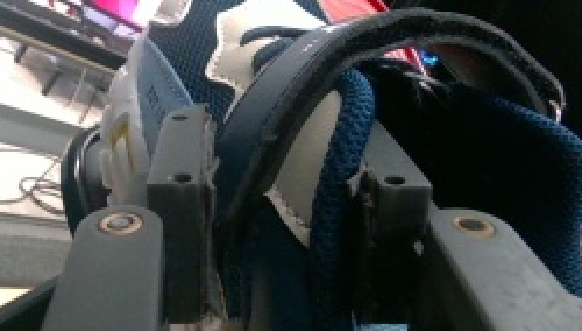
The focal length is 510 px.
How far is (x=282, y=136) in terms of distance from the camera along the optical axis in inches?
3.44

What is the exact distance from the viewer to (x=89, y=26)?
1.734 meters

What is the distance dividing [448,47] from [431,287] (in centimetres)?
5.3

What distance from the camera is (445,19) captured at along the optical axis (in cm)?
10.3

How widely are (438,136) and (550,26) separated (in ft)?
5.039

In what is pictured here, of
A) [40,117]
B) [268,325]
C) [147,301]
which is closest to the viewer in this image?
[147,301]

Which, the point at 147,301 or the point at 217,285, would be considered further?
the point at 217,285

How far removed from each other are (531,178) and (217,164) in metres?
0.062

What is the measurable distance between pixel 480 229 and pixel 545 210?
35 mm

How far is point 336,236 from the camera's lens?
84 millimetres

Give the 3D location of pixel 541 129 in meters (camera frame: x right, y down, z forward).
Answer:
(0.048, -0.007, 0.103)

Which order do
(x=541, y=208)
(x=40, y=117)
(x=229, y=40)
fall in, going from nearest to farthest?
(x=541, y=208), (x=229, y=40), (x=40, y=117)

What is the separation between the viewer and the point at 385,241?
0.269 feet

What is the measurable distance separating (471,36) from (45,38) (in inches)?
42.63

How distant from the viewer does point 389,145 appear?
0.092m

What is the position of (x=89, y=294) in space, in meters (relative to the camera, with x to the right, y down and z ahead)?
(-0.025, 0.016, 0.060)

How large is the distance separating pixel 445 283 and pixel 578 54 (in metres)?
1.546

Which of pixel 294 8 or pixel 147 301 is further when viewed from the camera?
pixel 294 8

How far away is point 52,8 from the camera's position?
160.7 centimetres

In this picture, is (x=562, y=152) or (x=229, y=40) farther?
(x=229, y=40)

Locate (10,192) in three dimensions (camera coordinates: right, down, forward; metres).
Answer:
(-1.127, 0.109, 1.916)

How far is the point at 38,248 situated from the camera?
171.2cm

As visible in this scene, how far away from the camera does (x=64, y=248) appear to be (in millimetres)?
1804
